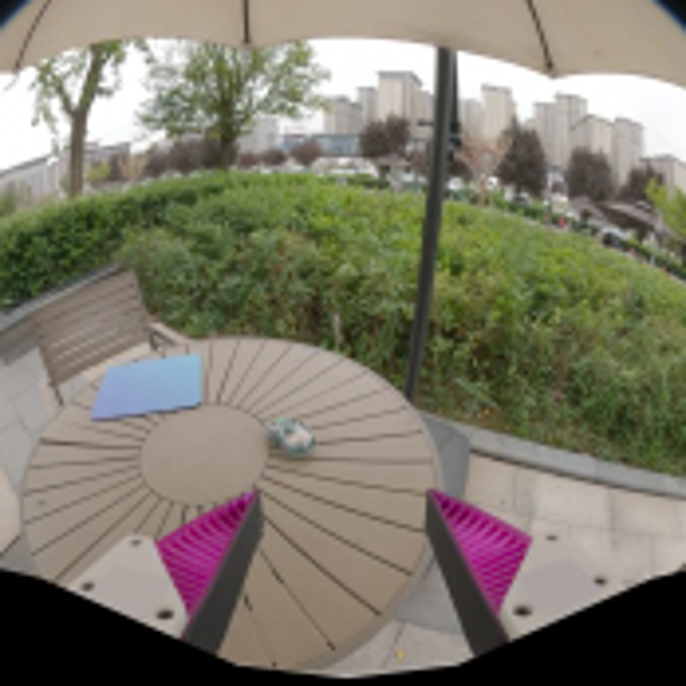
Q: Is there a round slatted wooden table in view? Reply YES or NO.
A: YES.
